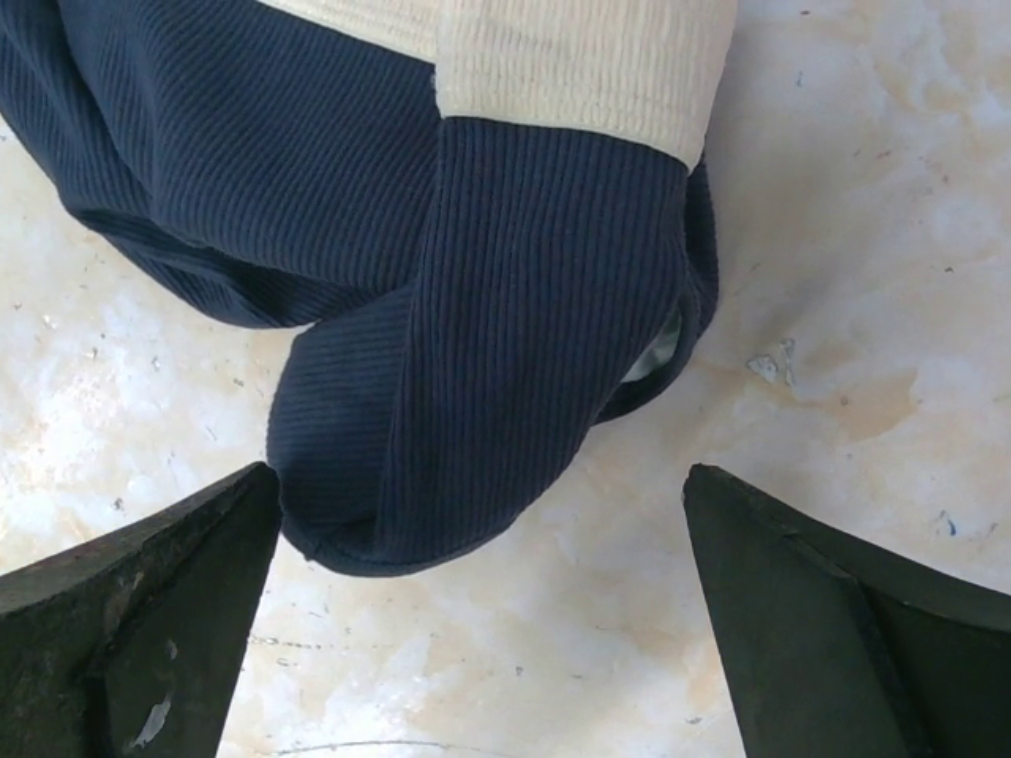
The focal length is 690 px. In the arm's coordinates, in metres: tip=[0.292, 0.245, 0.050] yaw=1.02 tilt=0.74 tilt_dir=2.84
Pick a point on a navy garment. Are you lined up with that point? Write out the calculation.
Navy garment: pixel (487, 248)
Going straight down, the gripper lands at: (486, 477)
Gap right in the picture ≈ 0.003 m
Gap up in the picture ≈ 0.048 m
Picture right, in the arm's axes = (cos(yaw), sin(yaw)) = (cos(1.02), sin(1.02)) = (0.523, 0.852)
Picture up, in the arm's axes = (-sin(yaw), cos(yaw)) = (-0.852, 0.523)
Move = gap right * picture right + gap up * picture up = 0.003 * (0.523, 0.852) + 0.048 * (-0.852, 0.523) = (-0.039, 0.028) m
Target = tip + move = (0.292, 0.245) + (-0.039, 0.028) = (0.253, 0.273) m
Length of the move = sqrt((-0.039)^2 + 0.028^2) = 0.048 m
Lined up (within 0.02 m)? 0.048 >= 0.02, so no
